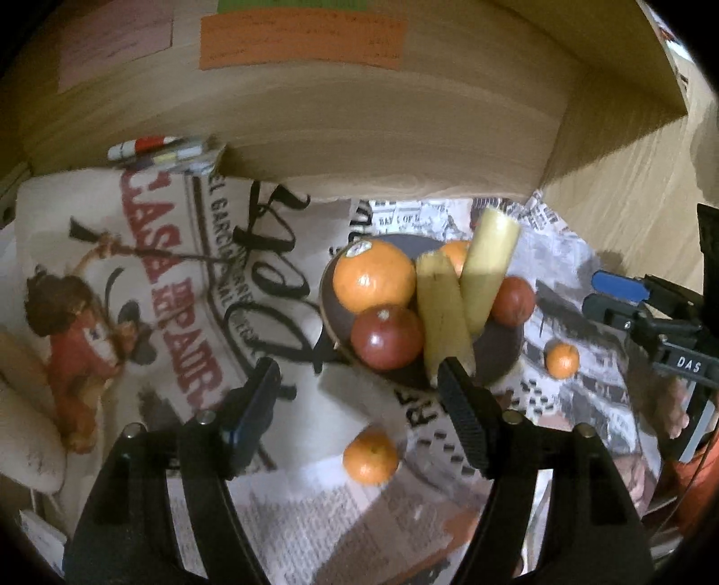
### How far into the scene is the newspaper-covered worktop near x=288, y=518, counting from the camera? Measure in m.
roughly 0.121 m

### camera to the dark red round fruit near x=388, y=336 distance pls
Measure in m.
roughly 0.173 m

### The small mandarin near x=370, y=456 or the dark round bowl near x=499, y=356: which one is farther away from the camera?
the dark round bowl

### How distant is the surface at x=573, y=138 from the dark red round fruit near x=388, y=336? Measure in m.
roughly 0.452 m

